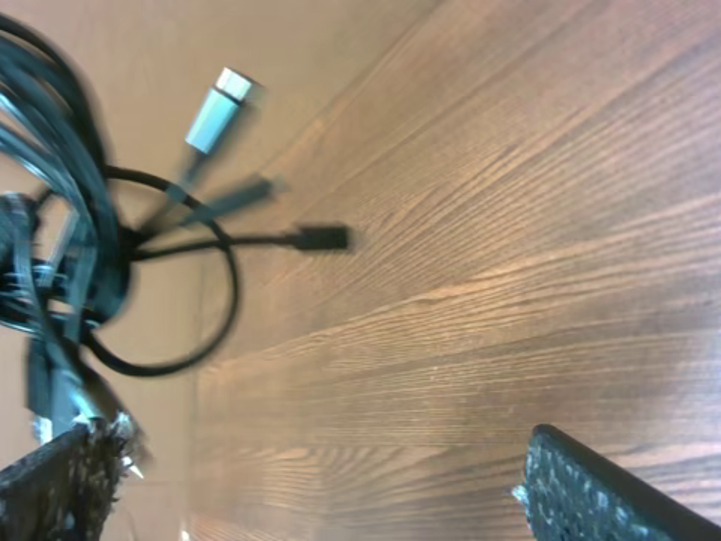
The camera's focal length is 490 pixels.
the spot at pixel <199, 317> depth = 110.0 centimetres
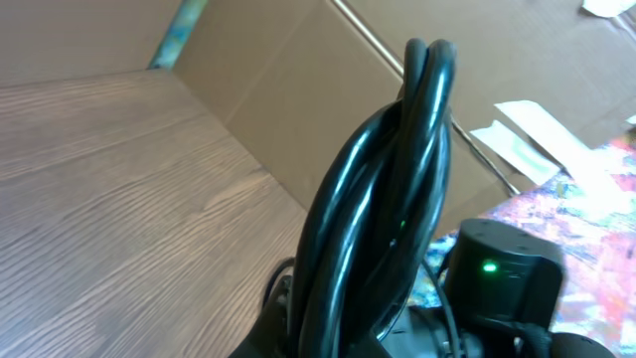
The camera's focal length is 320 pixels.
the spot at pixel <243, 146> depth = 90.6 centimetres
